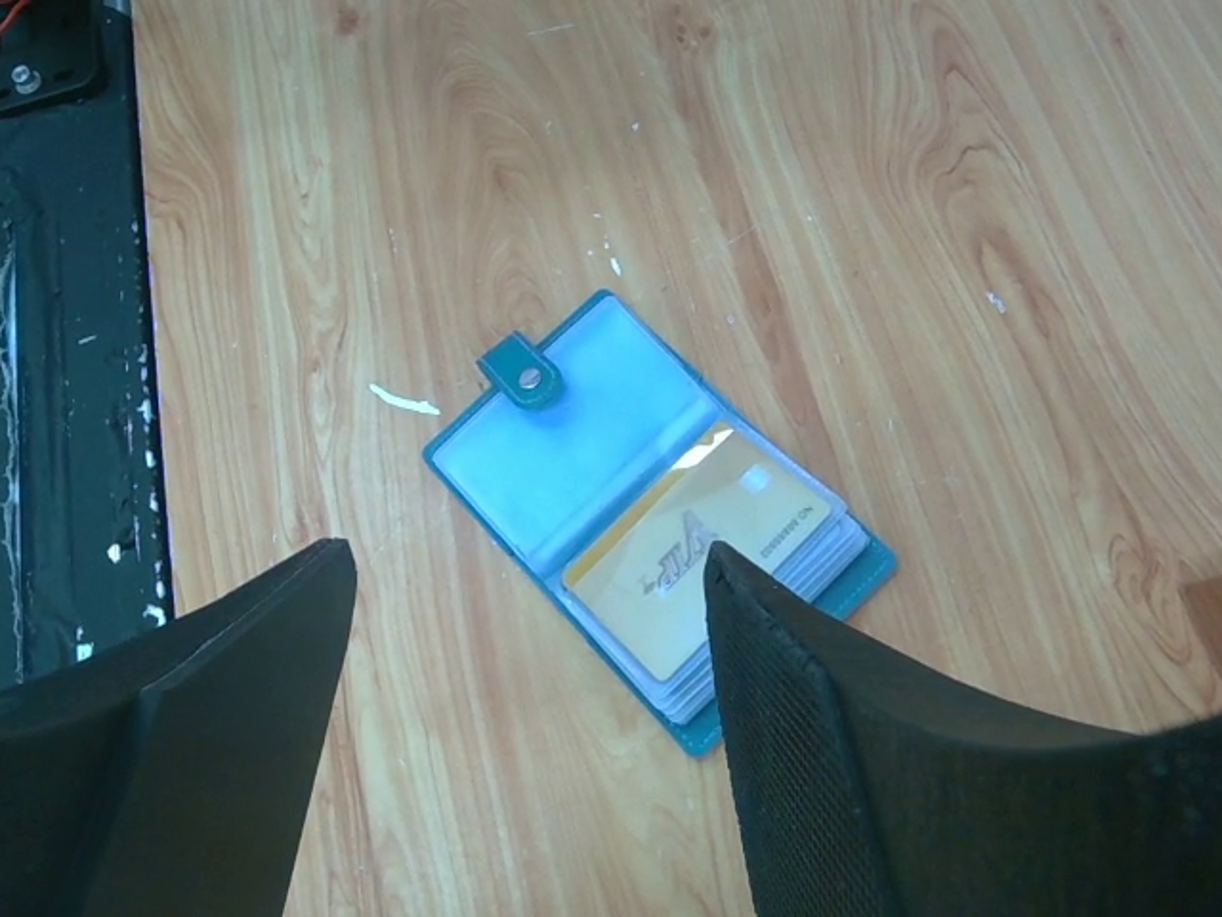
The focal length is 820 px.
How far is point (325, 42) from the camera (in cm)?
40.9
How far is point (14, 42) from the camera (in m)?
0.43
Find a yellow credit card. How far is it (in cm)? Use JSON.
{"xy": [730, 497], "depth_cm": 29.7}
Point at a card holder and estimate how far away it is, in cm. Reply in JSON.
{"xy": [602, 459], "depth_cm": 31.7}
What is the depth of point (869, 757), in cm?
6.9
